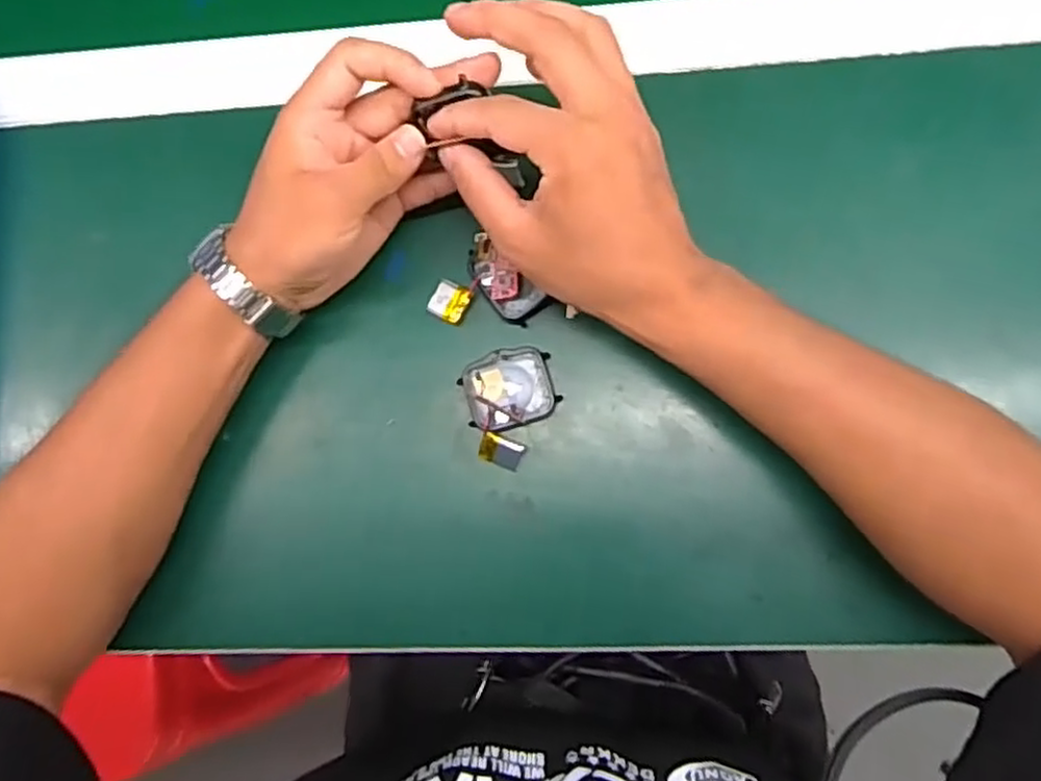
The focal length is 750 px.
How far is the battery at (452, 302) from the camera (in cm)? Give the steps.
Edges: (465, 286), (445, 322)
Real span ≈ 2.2 cm
Span in the image = sqrt((465 - 445)^2 + (322 - 286)^2) = 41 px
Distance from the camera = focal length * real span / span in the image = 750 * 2.2 / 41 = 40.2 cm
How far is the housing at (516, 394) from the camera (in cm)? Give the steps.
Edges: (456, 383), (549, 354)
Real span ≈ 5.0 cm
Span in the image = sqrt((549 - 456)^2 + (383 - 354)^2) = 97 px
Distance from the camera = focal length * real span / span in the image = 750 * 5.0 / 97 = 38.7 cm
